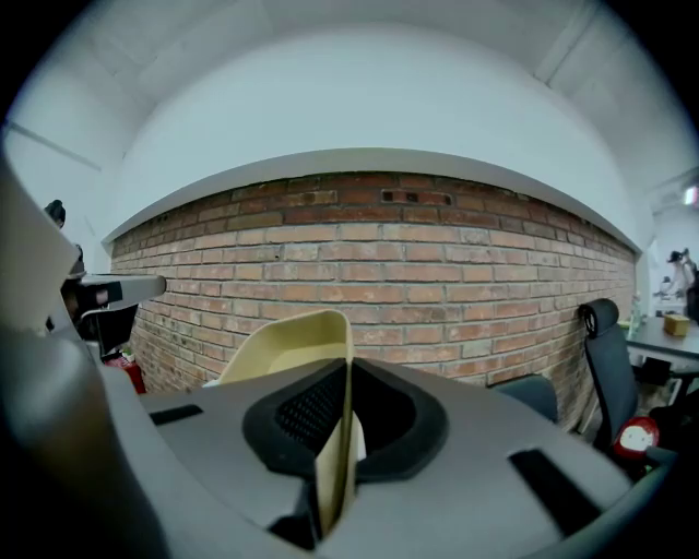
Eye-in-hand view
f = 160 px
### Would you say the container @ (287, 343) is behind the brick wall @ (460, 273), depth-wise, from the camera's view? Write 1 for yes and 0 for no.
0

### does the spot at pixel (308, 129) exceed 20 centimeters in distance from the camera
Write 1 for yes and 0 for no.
1

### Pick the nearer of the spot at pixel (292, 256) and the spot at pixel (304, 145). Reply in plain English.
Weighing the spot at pixel (292, 256) against the spot at pixel (304, 145) for camera distance, the nearer is the spot at pixel (304, 145).

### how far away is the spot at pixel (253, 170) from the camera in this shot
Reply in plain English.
The camera sees the spot at pixel (253, 170) at a depth of 38.1 centimeters.

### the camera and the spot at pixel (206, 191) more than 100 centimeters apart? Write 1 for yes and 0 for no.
0

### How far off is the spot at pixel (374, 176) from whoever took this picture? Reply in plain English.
The range from the camera to the spot at pixel (374, 176) is 45.8 centimeters.

